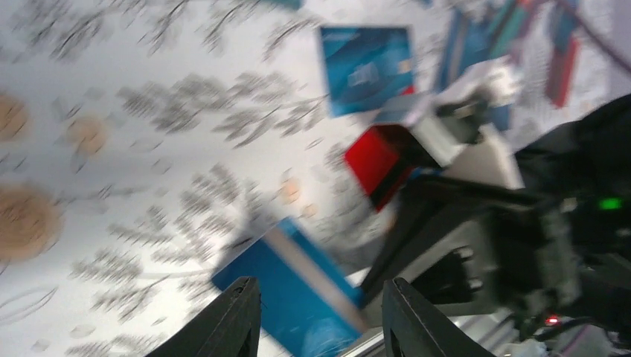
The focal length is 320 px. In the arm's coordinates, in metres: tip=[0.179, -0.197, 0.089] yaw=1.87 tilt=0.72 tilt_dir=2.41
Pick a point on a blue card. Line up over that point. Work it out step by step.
Blue card: pixel (369, 63)
Where the gripper would land: (222, 235)
Gap right in the picture ~ 0.102 m
Gap up in the picture ~ 0.098 m
Picture right, in the arm's axes = (cos(yaw), sin(yaw)) = (cos(1.87), sin(1.87)) = (-0.295, 0.956)
Picture up, in the arm's axes = (-sin(yaw), cos(yaw)) = (-0.956, -0.295)
Move = gap right * picture right + gap up * picture up = 0.102 * (-0.295, 0.956) + 0.098 * (-0.956, -0.295) = (-0.124, 0.069) m
Target = tip + move = (0.179, -0.197) + (-0.124, 0.069) = (0.055, -0.128) m
Length of the move = sqrt((-0.124)**2 + 0.069**2) = 0.142 m
Lined up already (within 0.02 m)? 0.142 >= 0.02, so no
